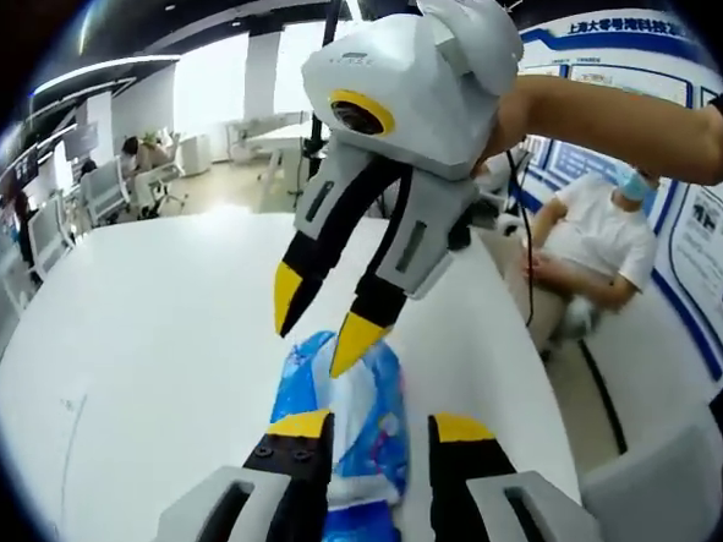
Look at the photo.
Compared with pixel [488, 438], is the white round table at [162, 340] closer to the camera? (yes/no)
no
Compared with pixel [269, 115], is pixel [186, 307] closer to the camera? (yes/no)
yes
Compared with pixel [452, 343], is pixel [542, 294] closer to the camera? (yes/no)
no
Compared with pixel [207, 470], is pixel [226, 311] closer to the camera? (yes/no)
no
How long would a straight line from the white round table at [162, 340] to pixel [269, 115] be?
169.3 inches
